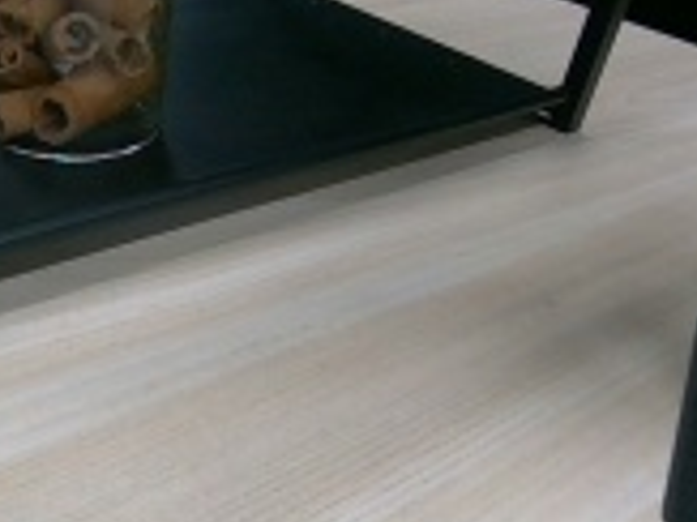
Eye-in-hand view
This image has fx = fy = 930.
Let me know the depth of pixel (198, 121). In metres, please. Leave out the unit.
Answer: 0.339
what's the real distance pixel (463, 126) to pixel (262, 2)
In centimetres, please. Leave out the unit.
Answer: 16.7
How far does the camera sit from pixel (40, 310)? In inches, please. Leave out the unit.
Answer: 9.2
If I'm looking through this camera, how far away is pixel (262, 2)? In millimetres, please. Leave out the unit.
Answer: 489
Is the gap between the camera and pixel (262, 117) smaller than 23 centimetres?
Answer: no
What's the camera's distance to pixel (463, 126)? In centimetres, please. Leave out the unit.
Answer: 37.5
